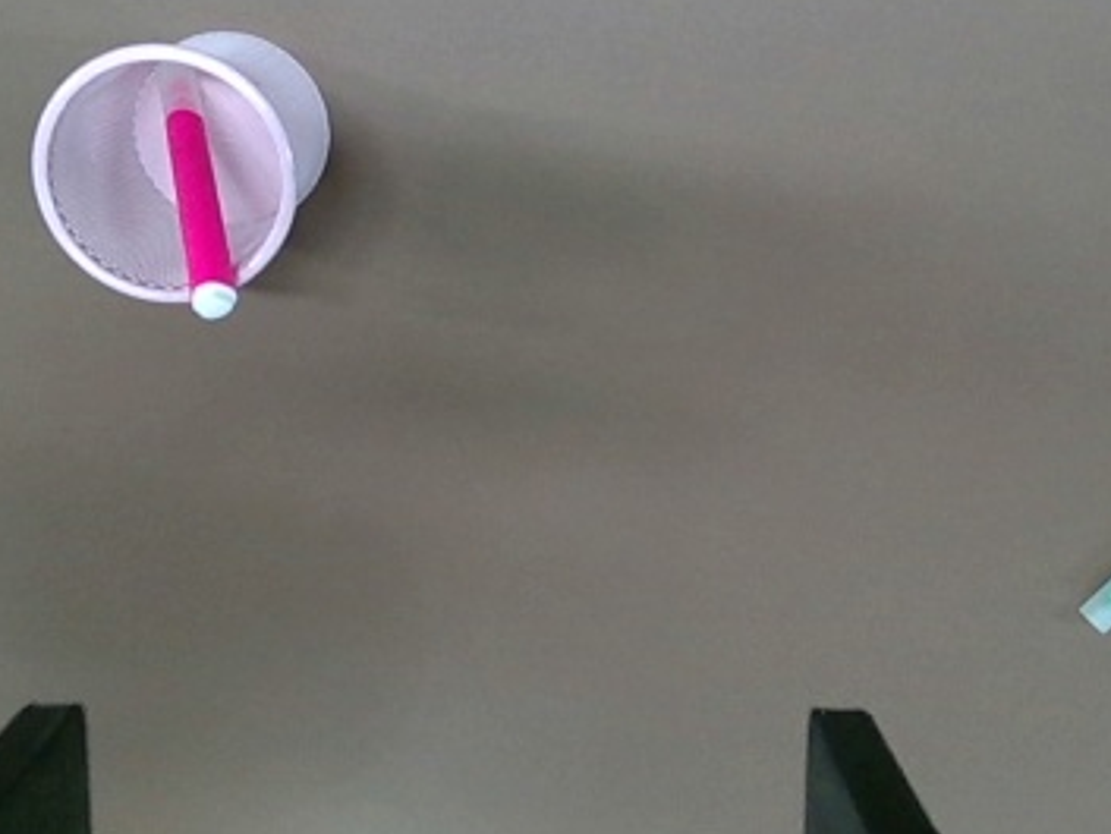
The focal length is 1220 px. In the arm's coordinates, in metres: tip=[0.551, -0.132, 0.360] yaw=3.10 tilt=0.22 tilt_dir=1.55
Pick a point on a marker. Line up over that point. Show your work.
Marker: pixel (196, 209)
Going straight down, the gripper lands at: (498, 158)
Offset right in the picture ≈ -0.106 m
Offset up in the picture ≈ 0.001 m
Picture right, in the arm's axes = (cos(yaw), sin(yaw)) = (cos(3.10), sin(3.10)) = (-0.999, 0.042)
Picture up, in the arm's axes = (-sin(yaw), cos(yaw)) = (-0.042, -0.999)
Move = offset right * picture right + offset up * picture up = -0.106 * (-0.999, 0.042) + 0.001 * (-0.042, -0.999) = (0.106, -0.005) m
New position = tip + move = (0.551, -0.132) + (0.106, -0.005) = (0.657, -0.137) m
Distance to move = sqrt(0.106^2 + (-0.005)^2) = 0.106 m
Lined up to begin with (within 0.02 m)? 0.106 >= 0.02, so no
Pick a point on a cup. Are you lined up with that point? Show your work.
Cup: pixel (287, 127)
Going straight down, the gripper lands at: (498, 158)
Offset right in the picture ≈ -0.075 m
Offset up in the picture ≈ 0.026 m
Picture right, in the arm's axes = (cos(yaw), sin(yaw)) = (cos(3.10), sin(3.10)) = (-0.999, 0.042)
Picture up, in the arm's axes = (-sin(yaw), cos(yaw)) = (-0.042, -0.999)
Move = offset right * picture right + offset up * picture up = -0.075 * (-0.999, 0.042) + 0.026 * (-0.042, -0.999) = (0.074, -0.029) m
New position = tip + move = (0.551, -0.132) + (0.074, -0.029) = (0.625, -0.161) m
Distance to move = sqrt(0.074^2 + (-0.029)^2) = 0.079 m
Lined up (within 0.02 m)? 0.079 >= 0.02, so no
